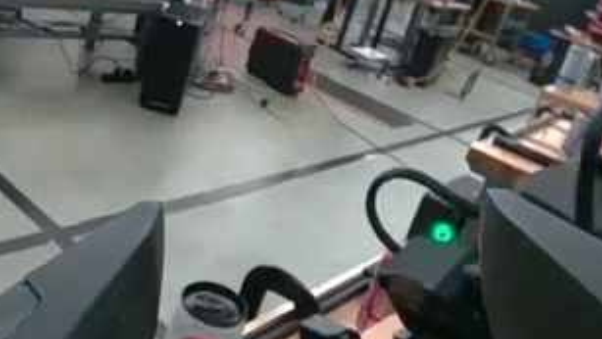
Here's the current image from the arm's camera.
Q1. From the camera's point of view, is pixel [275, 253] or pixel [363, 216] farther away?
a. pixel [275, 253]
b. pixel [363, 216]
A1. b. pixel [363, 216]

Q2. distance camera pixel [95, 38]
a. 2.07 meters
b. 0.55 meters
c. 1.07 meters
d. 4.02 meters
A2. d. 4.02 meters

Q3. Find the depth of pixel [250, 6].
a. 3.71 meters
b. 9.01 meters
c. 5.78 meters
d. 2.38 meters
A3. c. 5.78 meters

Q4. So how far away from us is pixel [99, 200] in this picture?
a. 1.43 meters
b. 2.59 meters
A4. b. 2.59 meters

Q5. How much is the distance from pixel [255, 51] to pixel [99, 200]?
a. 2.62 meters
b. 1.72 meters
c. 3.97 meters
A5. a. 2.62 meters

